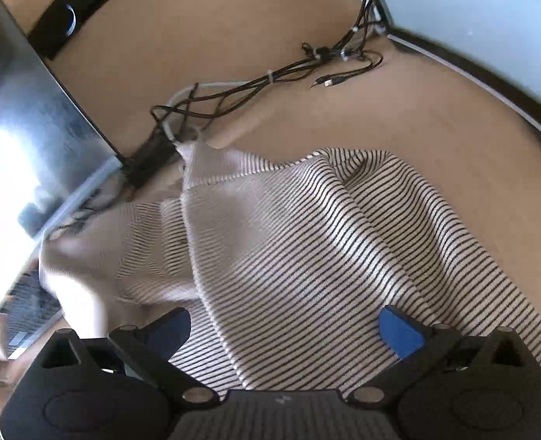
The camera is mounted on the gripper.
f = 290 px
1. How far from the camera would you say the surface at 409,308 is? Reply in plain English.
The estimated depth of the surface at 409,308 from the camera is 113 mm.
2. Which one is deeper in the image, the tan desk near 454,133 or the surface at 193,100? Reply in plain English.
Of the surface at 193,100 and the tan desk near 454,133, the one farther from the camera is the surface at 193,100.
3. At what distance from the camera does the surface at 102,46 appear? Reply in plain English.
The camera sees the surface at 102,46 at a depth of 349 mm.
4. How do the surface at 167,103 and the surface at 507,356 compare, which is closer to the camera? Reply in plain English.
Depth-wise, of the surface at 167,103 and the surface at 507,356, the nearer is the surface at 507,356.
5. Is it the surface at 72,138 or the surface at 279,37 that's farther from the camera? Reply in plain English.
Out of the surface at 72,138 and the surface at 279,37, the one further from the camera is the surface at 279,37.
6. Say how far the surface at 72,138 is from the tan desk near 454,133. Reply in plain English.
The direct distance between the surface at 72,138 and the tan desk near 454,133 works out to 375 mm.
7. I'm wondering how far the surface at 409,308 is from the surface at 193,100. Reply in plain English.
The direct distance between the surface at 193,100 and the surface at 409,308 works out to 416 mm.
